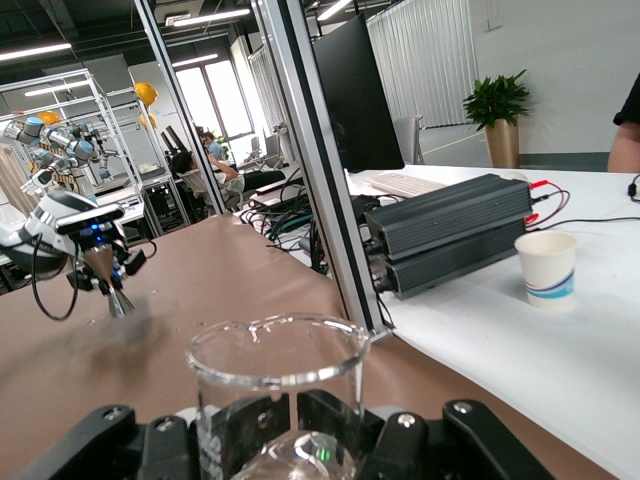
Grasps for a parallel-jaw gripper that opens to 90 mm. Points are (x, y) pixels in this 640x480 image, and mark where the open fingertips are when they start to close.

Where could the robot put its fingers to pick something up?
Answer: [[508, 264], [588, 262]]

